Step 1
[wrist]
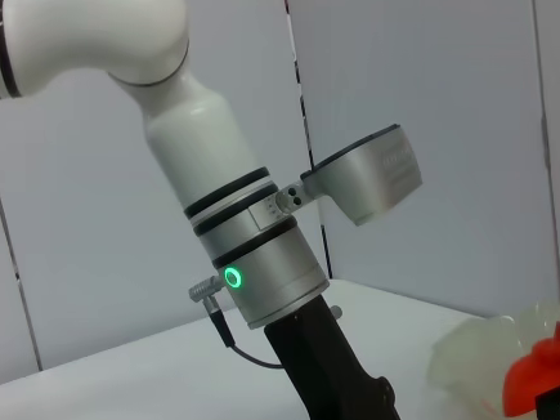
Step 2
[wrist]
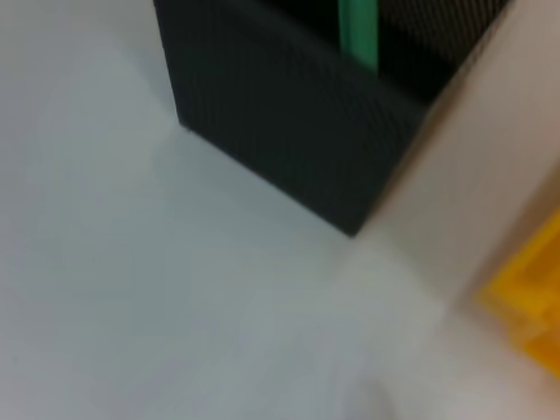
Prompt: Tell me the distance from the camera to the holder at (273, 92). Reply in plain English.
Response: Measured from the camera, the holder at (273, 92) is 18.9 cm away.

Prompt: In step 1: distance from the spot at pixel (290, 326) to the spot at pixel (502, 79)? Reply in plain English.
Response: The 3D distance between the spot at pixel (290, 326) and the spot at pixel (502, 79) comes to 40.3 cm.

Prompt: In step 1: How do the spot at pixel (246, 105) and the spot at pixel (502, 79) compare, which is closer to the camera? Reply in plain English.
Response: The nearer to the camera, of the spot at pixel (246, 105) and the spot at pixel (502, 79), is the spot at pixel (502, 79).

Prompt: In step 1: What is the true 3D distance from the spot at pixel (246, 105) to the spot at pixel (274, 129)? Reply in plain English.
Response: distance from the spot at pixel (246, 105) to the spot at pixel (274, 129) is roughly 5.1 cm

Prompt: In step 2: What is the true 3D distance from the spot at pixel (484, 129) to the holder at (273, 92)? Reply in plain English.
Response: The spot at pixel (484, 129) and the holder at (273, 92) sit about 10.3 cm from each other.

